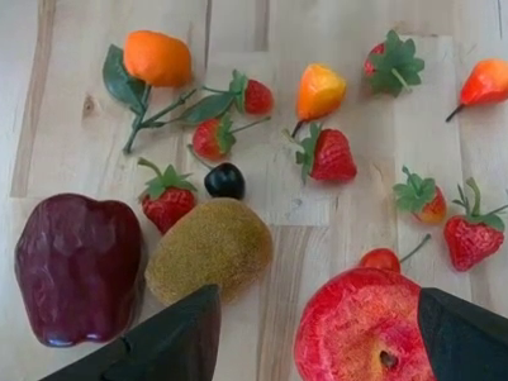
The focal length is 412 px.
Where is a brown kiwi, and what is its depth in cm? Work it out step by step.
Pixel: (212, 247)
Edge pixels: (163, 302), (254, 211)
Size in pixels = √((254 − 163)² + (302 − 211)²) = 129 px
Physical size ≈ 6.8 cm
Distance = focal length × physical size ÷ size in pixels = 412 × 6.8 ÷ 129 = 21.7 cm
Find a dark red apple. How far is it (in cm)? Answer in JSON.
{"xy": [77, 265], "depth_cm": 20.7}
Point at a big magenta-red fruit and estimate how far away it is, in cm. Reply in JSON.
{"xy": [366, 344], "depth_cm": 18.4}
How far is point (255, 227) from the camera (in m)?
0.223
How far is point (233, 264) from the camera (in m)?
0.214
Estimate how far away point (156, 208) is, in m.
0.248
